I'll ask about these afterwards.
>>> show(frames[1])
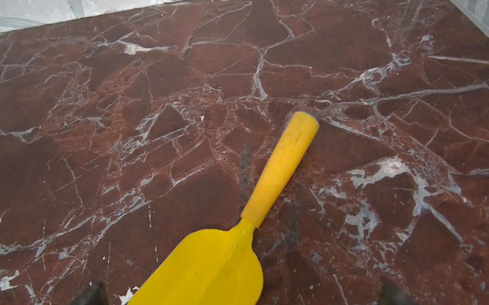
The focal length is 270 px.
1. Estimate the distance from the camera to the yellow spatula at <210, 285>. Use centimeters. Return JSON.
{"answer_cm": 19.6}
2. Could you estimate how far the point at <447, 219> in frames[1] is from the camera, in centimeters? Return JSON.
{"answer_cm": 21.4}
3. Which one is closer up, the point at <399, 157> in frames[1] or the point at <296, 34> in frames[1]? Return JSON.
{"answer": "point at <399, 157> in frames[1]"}
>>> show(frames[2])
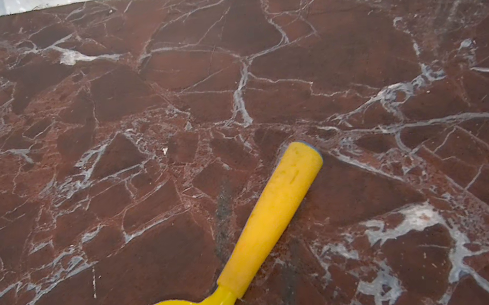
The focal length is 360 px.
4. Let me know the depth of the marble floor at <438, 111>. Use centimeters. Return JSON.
{"answer_cm": 30.0}
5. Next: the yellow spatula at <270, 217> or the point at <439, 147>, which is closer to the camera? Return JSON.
{"answer": "yellow spatula at <270, 217>"}
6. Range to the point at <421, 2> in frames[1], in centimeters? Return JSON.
{"answer_cm": 36.2}
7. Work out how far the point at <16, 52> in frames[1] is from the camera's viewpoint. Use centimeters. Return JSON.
{"answer_cm": 38.7}
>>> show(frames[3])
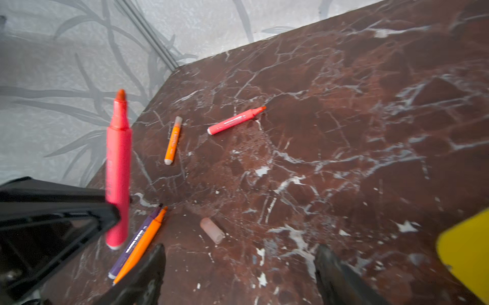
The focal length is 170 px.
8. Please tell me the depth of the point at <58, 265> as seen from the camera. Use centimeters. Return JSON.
{"answer_cm": 12.6}
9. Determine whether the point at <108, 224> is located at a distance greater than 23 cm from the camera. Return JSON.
{"answer": false}
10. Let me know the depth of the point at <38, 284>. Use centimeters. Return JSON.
{"answer_cm": 12.1}
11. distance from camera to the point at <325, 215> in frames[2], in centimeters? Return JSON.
{"answer_cm": 24.6}
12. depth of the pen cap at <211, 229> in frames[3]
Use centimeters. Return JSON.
{"answer_cm": 23.0}
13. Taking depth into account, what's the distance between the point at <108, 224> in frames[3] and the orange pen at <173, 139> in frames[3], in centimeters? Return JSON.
{"answer_cm": 27.9}
